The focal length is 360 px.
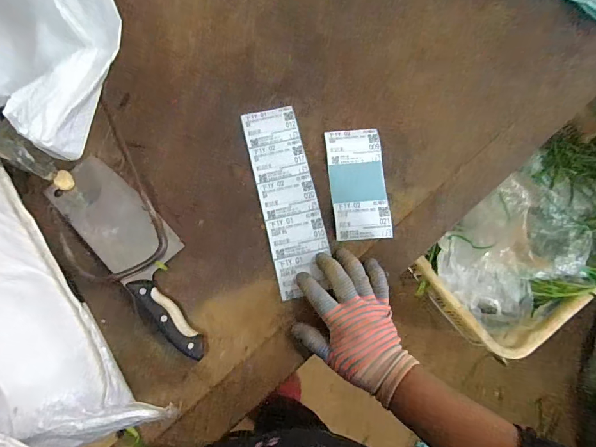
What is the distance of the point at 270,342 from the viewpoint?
430 millimetres

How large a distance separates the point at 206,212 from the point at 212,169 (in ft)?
0.204

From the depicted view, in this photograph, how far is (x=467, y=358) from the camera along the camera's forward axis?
1.216 metres

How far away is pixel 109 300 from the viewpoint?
0.430m

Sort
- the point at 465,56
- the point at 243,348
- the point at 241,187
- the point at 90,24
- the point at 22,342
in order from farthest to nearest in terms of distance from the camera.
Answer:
the point at 465,56
the point at 241,187
the point at 243,348
the point at 90,24
the point at 22,342

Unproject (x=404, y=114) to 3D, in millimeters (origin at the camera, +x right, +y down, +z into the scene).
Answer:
(149, -153, 510)

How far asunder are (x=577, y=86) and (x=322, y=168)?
1.288 ft

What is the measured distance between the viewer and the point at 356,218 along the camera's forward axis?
18.14 inches

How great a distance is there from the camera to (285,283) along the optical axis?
44.5 centimetres

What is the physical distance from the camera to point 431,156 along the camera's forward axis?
49.8 centimetres

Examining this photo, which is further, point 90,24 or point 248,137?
point 248,137

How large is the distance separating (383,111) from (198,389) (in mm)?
432

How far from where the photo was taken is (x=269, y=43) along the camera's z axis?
524 millimetres

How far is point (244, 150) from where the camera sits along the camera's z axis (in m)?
0.485

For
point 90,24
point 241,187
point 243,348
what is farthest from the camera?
point 241,187

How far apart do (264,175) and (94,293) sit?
253mm

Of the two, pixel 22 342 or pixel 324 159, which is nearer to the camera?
pixel 22 342

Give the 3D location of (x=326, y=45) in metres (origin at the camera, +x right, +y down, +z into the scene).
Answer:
(0.041, -0.259, 0.525)

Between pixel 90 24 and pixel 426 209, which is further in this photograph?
pixel 426 209

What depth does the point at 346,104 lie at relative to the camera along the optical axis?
0.504m

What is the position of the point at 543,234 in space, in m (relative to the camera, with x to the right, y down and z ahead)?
(0.628, 0.027, 0.936)

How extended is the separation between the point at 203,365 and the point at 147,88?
1.245 ft

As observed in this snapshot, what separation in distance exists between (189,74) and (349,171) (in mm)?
271
